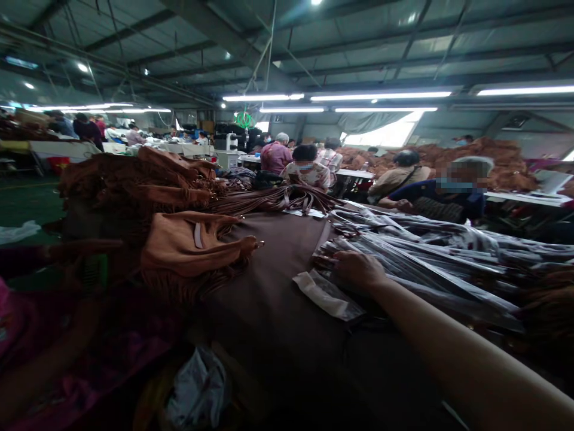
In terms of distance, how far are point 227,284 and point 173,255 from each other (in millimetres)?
148

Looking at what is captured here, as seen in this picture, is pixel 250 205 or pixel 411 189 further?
pixel 411 189

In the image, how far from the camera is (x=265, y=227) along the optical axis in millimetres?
712

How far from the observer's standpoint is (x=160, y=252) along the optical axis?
0.37 meters

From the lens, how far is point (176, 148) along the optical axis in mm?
4537

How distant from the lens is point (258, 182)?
3.883 feet

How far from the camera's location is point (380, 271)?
1.381ft

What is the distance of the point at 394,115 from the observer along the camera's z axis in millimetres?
7898

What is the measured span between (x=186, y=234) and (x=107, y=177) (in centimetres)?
68.4

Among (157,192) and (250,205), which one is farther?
(250,205)

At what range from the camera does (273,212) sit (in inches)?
34.18

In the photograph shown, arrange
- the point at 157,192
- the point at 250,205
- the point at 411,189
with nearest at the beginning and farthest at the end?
the point at 157,192 < the point at 250,205 < the point at 411,189

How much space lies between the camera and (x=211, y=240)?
510 mm

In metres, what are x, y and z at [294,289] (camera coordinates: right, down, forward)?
(0.014, 0.224, 0.441)

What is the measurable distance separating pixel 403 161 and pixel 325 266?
2.10 metres

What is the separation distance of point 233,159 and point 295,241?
2.77 meters

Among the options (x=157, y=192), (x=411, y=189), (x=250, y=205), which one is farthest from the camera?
(x=411, y=189)

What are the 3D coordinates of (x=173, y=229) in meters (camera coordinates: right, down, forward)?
(-0.308, 0.052, 0.462)

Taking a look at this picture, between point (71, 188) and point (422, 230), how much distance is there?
1.70 m

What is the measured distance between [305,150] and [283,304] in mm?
1461

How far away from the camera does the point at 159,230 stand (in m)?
0.43

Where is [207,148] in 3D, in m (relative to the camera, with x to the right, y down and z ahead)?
(-2.469, -2.756, 5.436)
